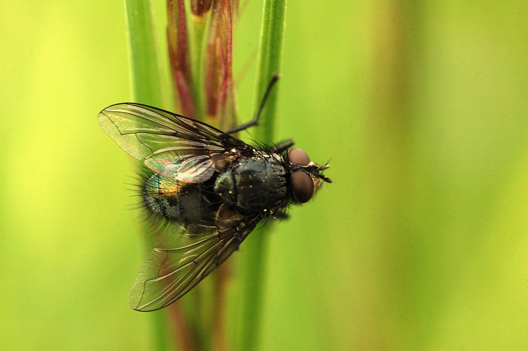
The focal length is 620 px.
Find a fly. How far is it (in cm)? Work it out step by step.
Pixel: (202, 192)
Edges: (129, 301), (276, 76)
Span in pixels = sqrt((276 - 129)^2 + (301 - 76)^2) = 269 px
Physical span ≈ 1.3 cm
Distance = focal length * physical span / span in pixels = 620 * 1.3 / 269 = 3.0 cm
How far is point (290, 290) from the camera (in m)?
0.032
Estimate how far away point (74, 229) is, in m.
0.032
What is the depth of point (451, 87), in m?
0.032
